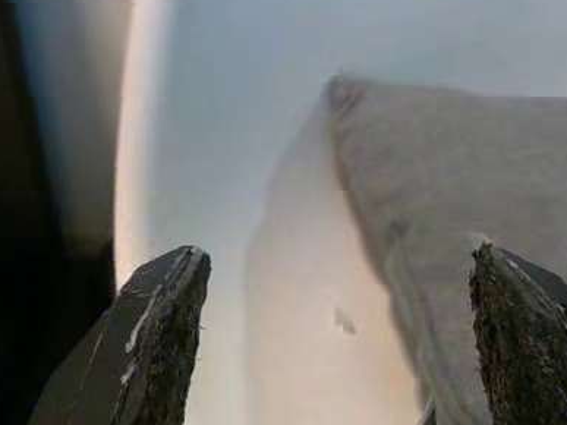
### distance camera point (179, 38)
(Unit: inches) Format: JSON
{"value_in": 10.3}

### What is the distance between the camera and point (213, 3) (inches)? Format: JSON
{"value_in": 10.5}

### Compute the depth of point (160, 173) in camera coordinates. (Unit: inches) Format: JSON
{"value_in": 11.0}

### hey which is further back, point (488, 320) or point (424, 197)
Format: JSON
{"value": "point (424, 197)"}

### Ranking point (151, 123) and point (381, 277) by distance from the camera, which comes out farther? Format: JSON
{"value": "point (381, 277)"}

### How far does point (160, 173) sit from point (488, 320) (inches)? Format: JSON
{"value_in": 7.8}

